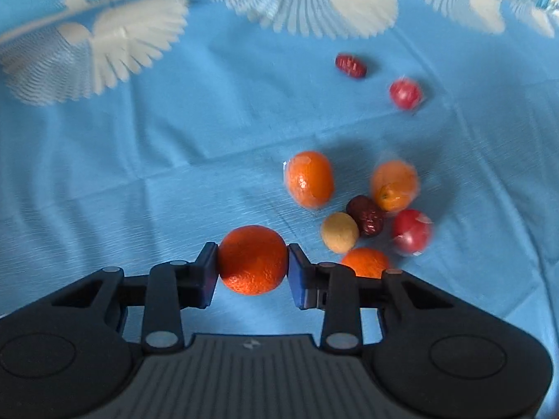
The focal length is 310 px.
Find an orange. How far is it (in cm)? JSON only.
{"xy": [252, 257], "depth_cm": 12.8}
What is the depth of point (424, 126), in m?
0.258
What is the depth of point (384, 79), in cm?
28.2
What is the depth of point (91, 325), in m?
0.060
